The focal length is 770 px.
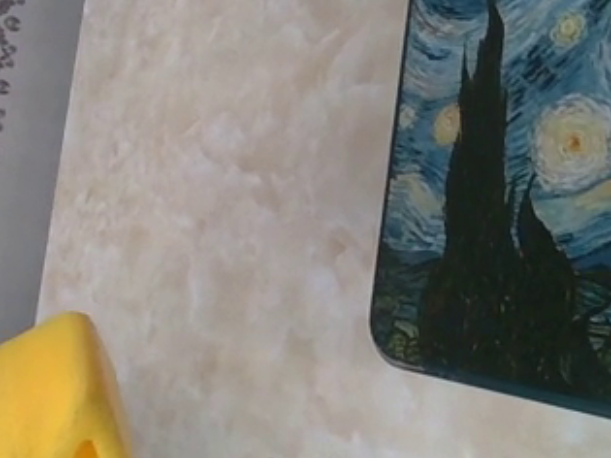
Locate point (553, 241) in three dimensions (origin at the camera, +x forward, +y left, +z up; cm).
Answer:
(18.2, -5.8, -0.3)

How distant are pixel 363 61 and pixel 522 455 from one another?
18.9 centimetres

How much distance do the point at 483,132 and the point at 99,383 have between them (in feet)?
0.435

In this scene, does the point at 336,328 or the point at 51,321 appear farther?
the point at 336,328

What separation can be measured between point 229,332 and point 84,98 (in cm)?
30.4

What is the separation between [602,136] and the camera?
6.95 inches

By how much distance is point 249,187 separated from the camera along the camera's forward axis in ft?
1.368

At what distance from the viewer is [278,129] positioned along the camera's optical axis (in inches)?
15.91

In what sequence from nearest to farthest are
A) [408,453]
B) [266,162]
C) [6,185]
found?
[408,453] < [266,162] < [6,185]

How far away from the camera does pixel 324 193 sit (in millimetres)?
366

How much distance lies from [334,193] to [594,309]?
0.199m

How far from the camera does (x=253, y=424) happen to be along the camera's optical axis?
1.251 ft

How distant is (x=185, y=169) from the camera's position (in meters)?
0.473

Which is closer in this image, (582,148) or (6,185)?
(582,148)

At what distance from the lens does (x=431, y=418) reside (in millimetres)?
296

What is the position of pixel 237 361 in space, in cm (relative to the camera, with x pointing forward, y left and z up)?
(40.0, 3.6, -6.9)

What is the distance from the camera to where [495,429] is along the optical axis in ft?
0.898

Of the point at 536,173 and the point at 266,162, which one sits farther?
the point at 266,162

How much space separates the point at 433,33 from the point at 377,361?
0.151m

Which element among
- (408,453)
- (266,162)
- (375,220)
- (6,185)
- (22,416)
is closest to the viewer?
(22,416)

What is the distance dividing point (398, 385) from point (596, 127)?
162 millimetres

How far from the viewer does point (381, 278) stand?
0.738 ft

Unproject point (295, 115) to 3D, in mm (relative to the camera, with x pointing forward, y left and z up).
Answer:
(394, 5, 59)
